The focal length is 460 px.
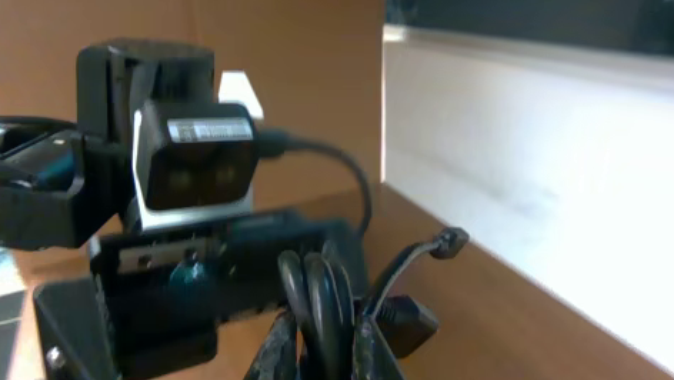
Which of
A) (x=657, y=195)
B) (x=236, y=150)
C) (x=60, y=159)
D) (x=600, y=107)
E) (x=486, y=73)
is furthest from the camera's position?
(x=486, y=73)

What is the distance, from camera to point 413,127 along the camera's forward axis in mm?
1039

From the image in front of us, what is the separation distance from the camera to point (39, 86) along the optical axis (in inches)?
30.55

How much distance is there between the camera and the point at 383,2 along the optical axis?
1.01m

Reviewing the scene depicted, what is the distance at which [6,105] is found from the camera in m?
0.77

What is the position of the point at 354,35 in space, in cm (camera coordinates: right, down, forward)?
(4.0, -34.0, 100.7)

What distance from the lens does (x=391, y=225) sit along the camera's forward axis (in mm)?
1013

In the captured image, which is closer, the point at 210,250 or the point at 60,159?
the point at 210,250

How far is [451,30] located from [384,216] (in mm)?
425

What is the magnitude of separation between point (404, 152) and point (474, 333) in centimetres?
49.5

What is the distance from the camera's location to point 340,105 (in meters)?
1.06

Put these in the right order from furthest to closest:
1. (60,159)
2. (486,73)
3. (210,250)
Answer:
(486,73)
(60,159)
(210,250)

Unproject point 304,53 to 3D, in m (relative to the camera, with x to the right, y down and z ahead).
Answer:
(-0.067, -0.288, 0.969)

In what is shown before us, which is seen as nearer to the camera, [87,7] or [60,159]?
[60,159]

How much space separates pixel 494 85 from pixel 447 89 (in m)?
0.12

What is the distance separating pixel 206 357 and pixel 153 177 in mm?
100

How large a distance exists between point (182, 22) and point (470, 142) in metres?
0.58

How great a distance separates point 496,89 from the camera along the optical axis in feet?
2.60

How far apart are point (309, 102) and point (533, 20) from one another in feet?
1.56

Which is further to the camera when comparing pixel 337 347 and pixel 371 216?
pixel 371 216

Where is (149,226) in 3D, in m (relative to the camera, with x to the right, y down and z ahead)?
(-0.082, 0.016, 0.204)

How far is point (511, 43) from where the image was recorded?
776 mm

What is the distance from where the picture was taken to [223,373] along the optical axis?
650mm
